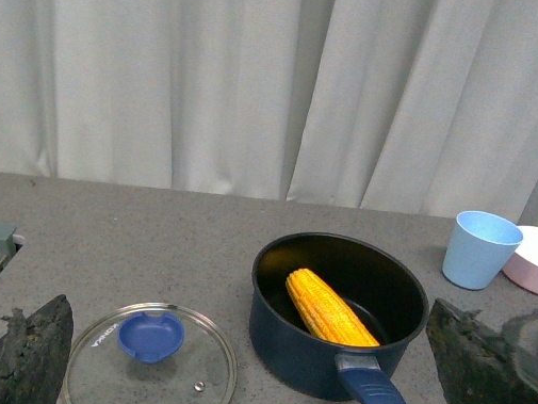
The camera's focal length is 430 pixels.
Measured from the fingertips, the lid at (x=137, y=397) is 0.33 m away.
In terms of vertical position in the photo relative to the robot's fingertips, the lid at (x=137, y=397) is further down.
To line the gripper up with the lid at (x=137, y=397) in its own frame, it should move 0.07 m to the left and 0.26 m down.
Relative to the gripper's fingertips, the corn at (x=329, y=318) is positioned 0.11 m to the right, 0.21 m down and 0.24 m forward.
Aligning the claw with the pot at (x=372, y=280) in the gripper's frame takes 0.18 m to the right and 0.22 m down.
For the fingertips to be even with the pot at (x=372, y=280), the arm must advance 0.31 m.
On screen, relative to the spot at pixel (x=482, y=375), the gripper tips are higher.
